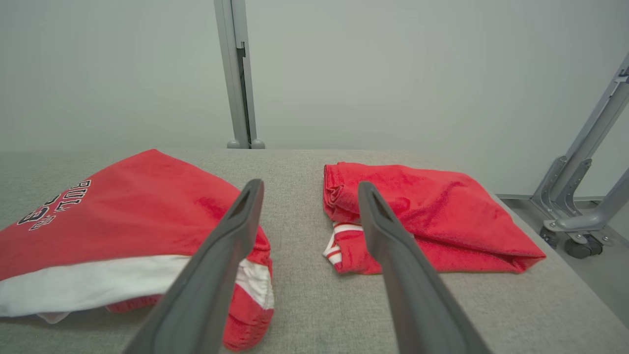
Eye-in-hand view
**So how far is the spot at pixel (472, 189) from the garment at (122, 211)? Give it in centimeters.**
Straight line: 35 centimeters.

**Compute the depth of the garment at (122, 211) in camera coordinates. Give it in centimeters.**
It's roughly 18 centimeters from the lens.

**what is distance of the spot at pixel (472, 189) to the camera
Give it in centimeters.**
29 centimeters from the camera.

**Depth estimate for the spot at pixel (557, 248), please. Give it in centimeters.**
The depth is 69 centimeters.

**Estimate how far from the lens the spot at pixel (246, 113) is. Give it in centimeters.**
Depth: 68 centimeters.

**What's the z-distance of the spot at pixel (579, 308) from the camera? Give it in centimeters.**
The spot at pixel (579, 308) sits about 19 centimeters away.

